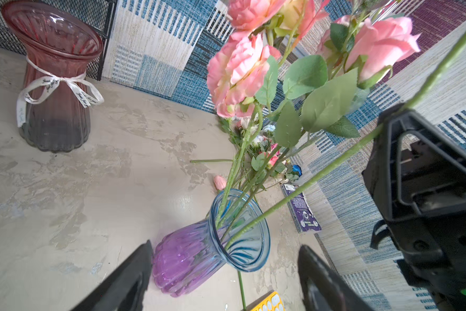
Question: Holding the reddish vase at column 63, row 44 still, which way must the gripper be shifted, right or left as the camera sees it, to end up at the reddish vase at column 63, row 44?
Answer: left

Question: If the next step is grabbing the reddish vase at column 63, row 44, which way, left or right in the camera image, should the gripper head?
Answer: left

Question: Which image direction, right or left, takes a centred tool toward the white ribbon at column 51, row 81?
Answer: left

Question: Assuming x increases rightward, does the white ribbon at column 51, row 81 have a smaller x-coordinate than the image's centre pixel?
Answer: yes

